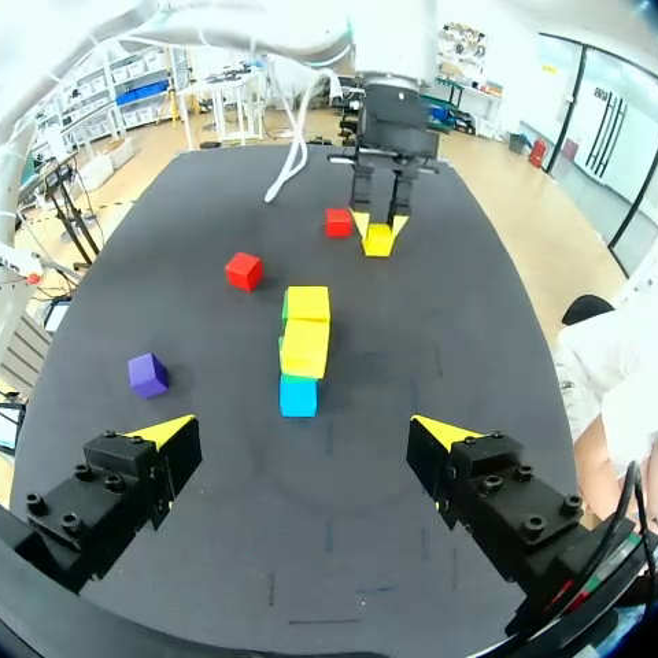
Suppose the robot picks up the blue cube at x=298, y=391, then the purple cube at x=148, y=377. Which way does its hand move between the picks, right or left?
left
Leaving out the nearer of the yellow cube at x=307, y=336 and the red cube at x=246, y=267 to the camera, is the yellow cube at x=307, y=336 the one left?
no
Cropping away the upper part of the picture bit by bit, which of the blue cube at x=298, y=391 or the red cube at x=246, y=267 is the last to remain?
the blue cube
If the gripper ignored the item closer to the image's bottom edge, which of the red cube at x=246, y=267 or the purple cube at x=148, y=377 would it pick?
the red cube
Which side of the yellow cube at x=307, y=336 is the purple cube at x=148, y=377 on, left or right?
left
